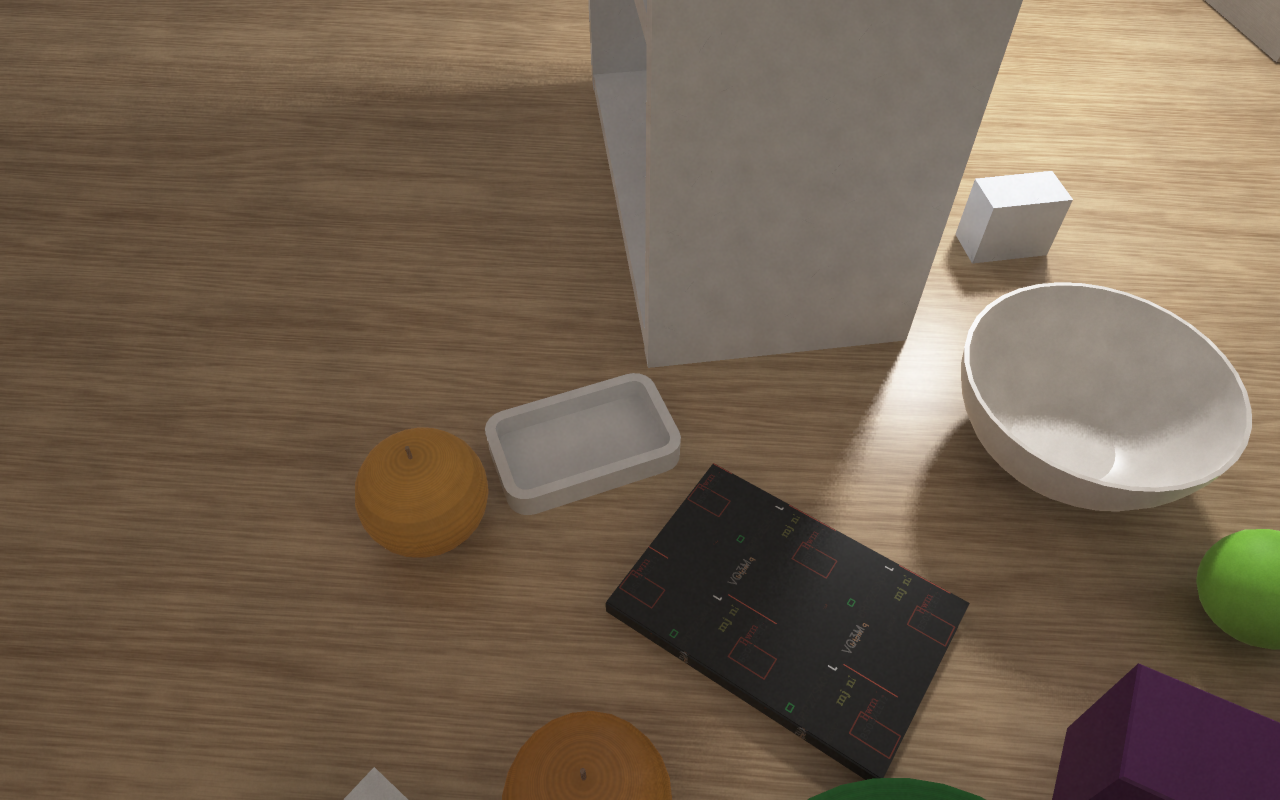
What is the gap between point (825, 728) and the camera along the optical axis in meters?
0.488

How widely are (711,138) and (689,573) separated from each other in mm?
261

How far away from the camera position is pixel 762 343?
0.665 meters

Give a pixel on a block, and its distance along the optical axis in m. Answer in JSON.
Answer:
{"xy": [1012, 216], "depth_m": 0.706}

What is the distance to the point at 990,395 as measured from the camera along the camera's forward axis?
0.632m

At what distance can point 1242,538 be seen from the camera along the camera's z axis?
0.516m

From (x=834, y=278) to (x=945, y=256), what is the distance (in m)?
0.176

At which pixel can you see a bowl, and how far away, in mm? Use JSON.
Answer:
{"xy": [1101, 397], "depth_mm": 638}

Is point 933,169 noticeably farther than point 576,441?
No

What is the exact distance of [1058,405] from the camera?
64.1 centimetres

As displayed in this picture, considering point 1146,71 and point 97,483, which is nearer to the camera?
point 97,483

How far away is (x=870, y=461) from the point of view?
2.018 feet

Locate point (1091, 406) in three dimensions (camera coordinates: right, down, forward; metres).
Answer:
(0.323, 0.005, 0.638)

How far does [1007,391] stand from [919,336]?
0.081 metres

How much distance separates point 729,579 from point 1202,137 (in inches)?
26.66

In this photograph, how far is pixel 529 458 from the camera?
2.011 feet

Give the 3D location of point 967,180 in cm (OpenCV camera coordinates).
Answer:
(29.8, -20.0, 81.1)

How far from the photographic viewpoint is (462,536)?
54.0 centimetres

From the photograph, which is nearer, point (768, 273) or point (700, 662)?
point (700, 662)
